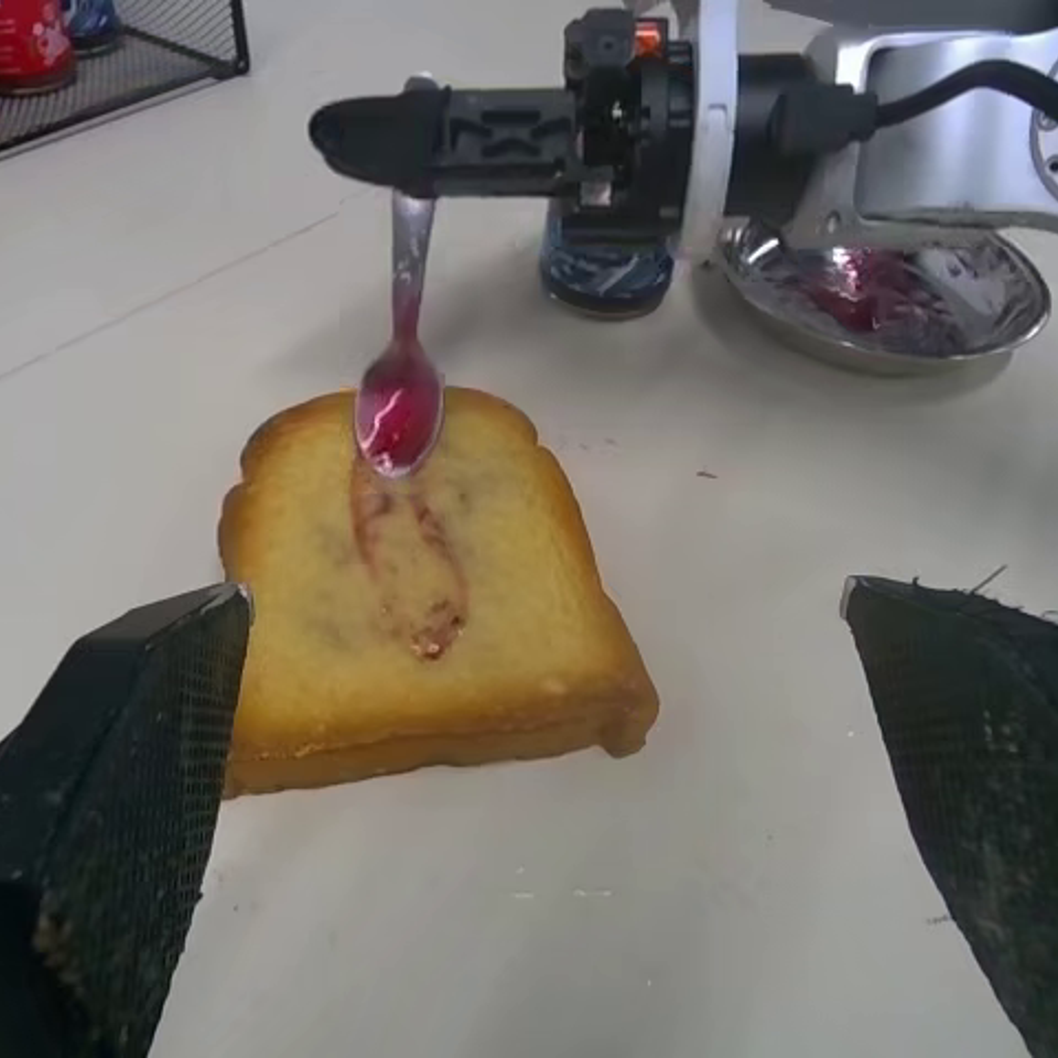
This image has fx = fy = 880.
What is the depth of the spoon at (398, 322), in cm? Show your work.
Real size ≈ 8.5 cm
Edge pixels: (398, 192), (398, 474)
Size in pixels = 474 − 192 = 282 px
Distance = focal length × real size / size in pixels = 880 × 8.5 / 282 = 26.5 cm
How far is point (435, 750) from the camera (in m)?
0.21
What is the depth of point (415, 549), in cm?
24.0
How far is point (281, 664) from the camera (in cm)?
21.5
